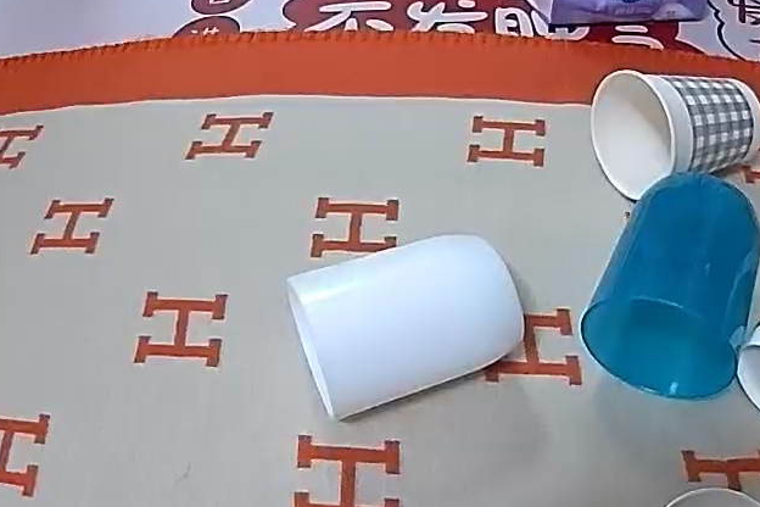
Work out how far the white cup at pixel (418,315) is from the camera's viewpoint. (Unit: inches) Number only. 12.2
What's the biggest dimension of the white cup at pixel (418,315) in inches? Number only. 3.7
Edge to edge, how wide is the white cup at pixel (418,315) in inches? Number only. 2.4
